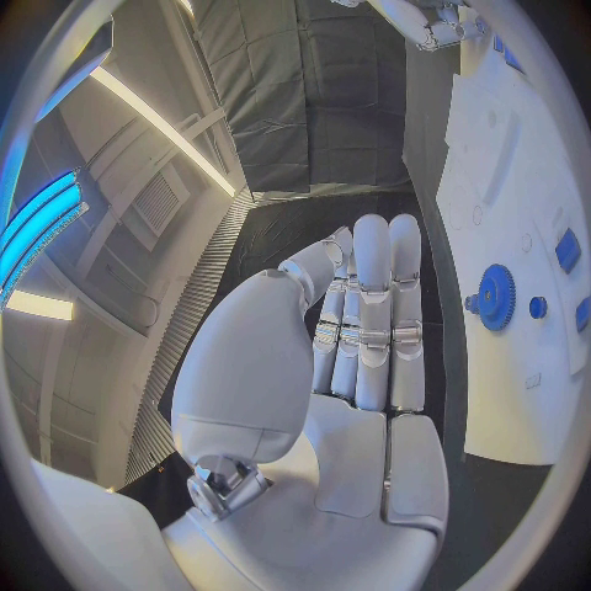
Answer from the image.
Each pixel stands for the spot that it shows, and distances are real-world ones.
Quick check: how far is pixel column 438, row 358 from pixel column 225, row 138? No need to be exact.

Estimated: 344 cm.

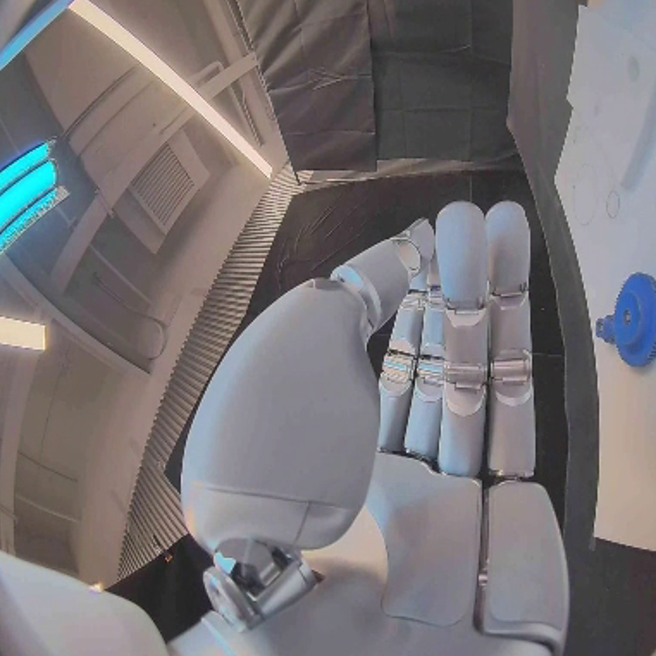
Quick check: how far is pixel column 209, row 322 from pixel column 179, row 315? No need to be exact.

Estimated: 36 cm.

